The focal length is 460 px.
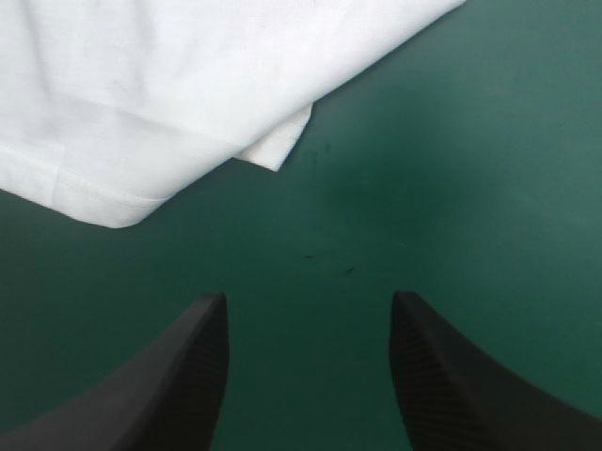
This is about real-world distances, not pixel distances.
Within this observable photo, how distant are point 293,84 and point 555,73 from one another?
0.10m

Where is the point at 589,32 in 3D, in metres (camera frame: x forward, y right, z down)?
(0.172, 0.106, -0.063)

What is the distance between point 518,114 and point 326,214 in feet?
0.28

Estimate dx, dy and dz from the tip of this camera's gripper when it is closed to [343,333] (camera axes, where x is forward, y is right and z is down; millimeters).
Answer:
(96, 19, 29)

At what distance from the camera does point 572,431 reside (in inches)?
2.47

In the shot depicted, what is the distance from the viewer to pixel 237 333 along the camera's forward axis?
0.757 ft

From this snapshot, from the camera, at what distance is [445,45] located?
18.3 cm

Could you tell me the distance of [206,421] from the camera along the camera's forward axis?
0.335 ft

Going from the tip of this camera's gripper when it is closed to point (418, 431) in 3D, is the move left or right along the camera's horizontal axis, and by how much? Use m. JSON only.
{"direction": "right", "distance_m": 0.024}

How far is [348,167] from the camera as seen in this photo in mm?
201

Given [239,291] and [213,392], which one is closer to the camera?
[213,392]

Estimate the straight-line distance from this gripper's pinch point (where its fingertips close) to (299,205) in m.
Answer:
0.09

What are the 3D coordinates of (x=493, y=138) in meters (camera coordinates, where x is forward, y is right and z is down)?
(0.186, 0.077, -0.026)

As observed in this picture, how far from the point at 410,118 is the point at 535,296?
0.299 ft

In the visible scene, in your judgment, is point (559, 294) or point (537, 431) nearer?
point (537, 431)

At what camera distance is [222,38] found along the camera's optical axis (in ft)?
0.63

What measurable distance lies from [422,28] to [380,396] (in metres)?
0.17

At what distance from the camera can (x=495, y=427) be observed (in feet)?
0.21

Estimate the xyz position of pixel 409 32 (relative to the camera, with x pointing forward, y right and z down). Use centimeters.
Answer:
(18.4, 4.3, -6.7)

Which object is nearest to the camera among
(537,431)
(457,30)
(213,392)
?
(537,431)

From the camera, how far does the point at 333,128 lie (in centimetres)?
19.8

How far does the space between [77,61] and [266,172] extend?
0.10 m

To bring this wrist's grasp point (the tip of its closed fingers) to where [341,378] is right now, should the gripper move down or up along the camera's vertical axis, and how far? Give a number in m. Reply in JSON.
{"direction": "down", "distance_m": 0.052}

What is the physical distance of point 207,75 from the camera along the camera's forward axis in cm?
19.4

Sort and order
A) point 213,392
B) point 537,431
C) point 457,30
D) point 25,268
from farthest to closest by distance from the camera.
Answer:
point 25,268 > point 457,30 > point 213,392 > point 537,431

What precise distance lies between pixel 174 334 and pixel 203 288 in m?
0.14
